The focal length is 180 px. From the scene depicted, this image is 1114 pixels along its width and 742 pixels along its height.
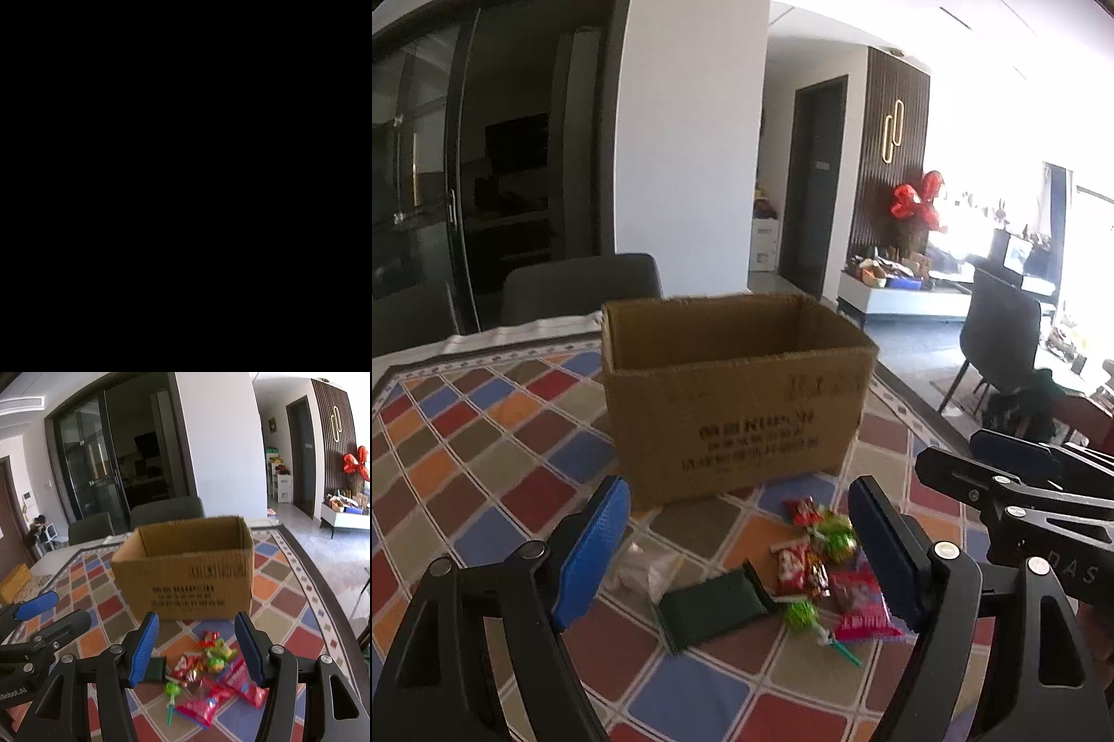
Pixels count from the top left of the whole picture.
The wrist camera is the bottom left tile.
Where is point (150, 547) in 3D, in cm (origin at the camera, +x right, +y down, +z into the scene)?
(-8.1, -2.3, 41.5)

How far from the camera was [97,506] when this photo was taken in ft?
5.78

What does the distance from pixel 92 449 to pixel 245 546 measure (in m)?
1.89

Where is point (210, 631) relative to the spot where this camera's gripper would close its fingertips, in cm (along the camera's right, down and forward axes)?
(3.6, 9.1, 17.1)

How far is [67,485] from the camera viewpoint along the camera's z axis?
1600mm

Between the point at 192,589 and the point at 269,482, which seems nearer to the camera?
the point at 192,589

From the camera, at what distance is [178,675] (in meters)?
0.22

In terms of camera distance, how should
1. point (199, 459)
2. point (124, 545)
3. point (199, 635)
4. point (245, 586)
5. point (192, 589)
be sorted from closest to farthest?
point (245, 586) < point (192, 589) < point (199, 635) < point (124, 545) < point (199, 459)

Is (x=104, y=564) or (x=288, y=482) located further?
(x=288, y=482)

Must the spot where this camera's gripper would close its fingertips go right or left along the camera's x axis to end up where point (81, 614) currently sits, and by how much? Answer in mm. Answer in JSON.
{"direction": "left", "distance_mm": 91}

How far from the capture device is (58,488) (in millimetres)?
1540

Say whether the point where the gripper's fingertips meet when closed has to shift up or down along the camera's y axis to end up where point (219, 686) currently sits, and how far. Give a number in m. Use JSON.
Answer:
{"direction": "down", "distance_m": 0.135}

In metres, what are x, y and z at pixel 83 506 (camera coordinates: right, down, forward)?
(-1.212, -0.619, 1.775)

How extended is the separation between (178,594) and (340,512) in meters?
2.31

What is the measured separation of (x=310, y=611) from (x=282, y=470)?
3.60 metres

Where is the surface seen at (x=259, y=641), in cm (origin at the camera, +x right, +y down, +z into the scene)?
(3.8, 4.3, 7.7)

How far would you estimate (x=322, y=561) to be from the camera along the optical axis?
141.3cm

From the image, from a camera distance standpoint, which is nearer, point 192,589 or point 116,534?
point 192,589

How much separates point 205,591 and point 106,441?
179.4cm

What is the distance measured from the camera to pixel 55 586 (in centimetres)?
56.1

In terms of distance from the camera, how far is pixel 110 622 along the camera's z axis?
1.185 feet

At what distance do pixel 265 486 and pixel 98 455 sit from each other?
1.65 meters

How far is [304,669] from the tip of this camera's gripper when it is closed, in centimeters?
8.5

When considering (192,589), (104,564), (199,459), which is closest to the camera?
(192,589)

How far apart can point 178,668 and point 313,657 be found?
8.85 inches

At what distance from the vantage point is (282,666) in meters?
0.06

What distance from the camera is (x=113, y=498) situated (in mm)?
1682
